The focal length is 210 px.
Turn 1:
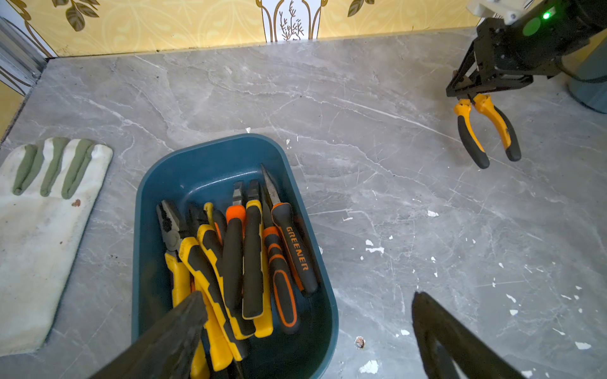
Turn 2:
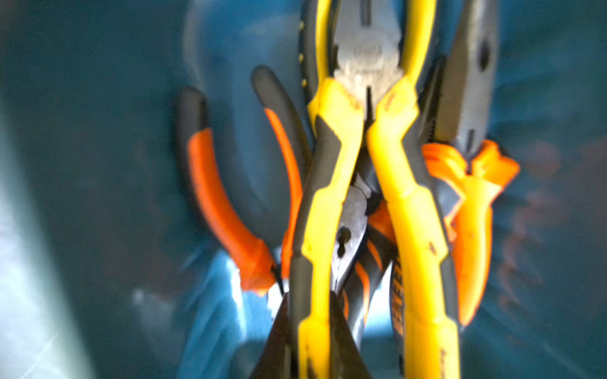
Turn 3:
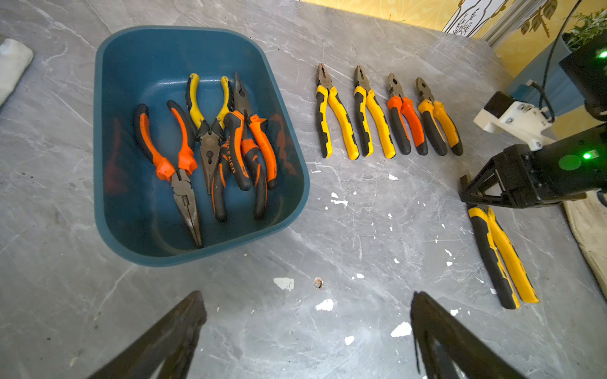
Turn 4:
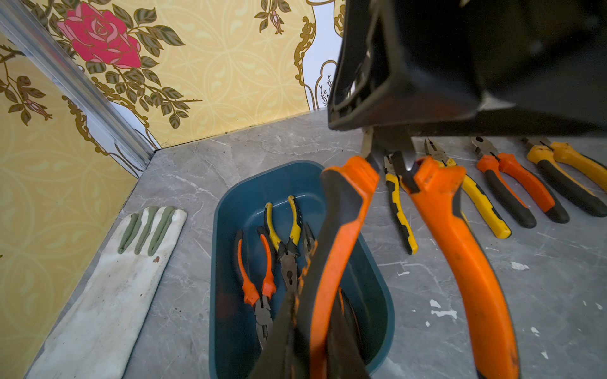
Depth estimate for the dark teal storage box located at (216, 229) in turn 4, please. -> 26.7 cm.
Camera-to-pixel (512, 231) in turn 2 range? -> 9.7 cm.
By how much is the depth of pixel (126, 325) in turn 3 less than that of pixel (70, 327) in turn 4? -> 10.7 cm.
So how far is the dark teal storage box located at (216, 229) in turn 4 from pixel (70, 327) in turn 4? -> 23.9 cm.
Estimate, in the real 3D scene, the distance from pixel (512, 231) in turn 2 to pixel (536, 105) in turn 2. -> 5.1 cm.
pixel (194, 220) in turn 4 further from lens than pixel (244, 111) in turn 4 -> No.
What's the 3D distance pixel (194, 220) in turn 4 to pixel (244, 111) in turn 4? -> 29.6 cm.
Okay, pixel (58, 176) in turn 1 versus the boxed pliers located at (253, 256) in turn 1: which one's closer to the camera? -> The boxed pliers located at (253, 256) in turn 1.
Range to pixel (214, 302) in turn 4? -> 20.9 cm.
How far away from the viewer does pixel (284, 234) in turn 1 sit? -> 22.1 cm.
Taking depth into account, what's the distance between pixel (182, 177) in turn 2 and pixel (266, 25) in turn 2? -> 7.1 cm.
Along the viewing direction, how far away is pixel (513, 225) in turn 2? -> 9.6 cm.
